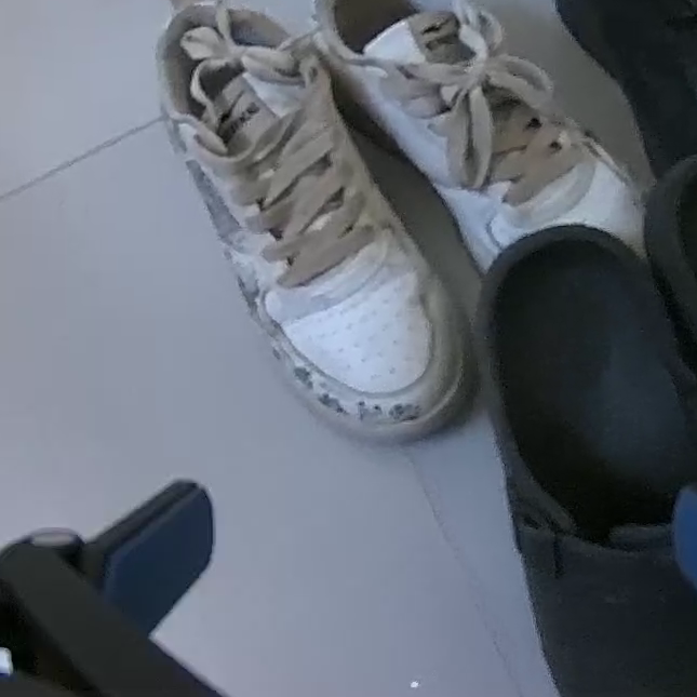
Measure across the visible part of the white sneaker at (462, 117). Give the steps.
Actual span ≈ 8.1 cm
Opposite edges: (410, 159), (531, 64)
Span in pixels = sqrt((531 - 410)^2 + (159 - 64)^2) = 154 px
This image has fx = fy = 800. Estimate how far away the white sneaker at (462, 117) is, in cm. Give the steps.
Distance = focal length * actual span / span in pixels = 800 * 8.1 / 154 = 42.1 cm
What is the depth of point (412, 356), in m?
0.392
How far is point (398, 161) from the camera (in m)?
0.484
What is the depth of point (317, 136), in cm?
39.1
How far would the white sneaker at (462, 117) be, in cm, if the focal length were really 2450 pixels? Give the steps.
Distance = focal length * actual span / span in pixels = 2450 * 8.1 / 154 = 128.9 cm
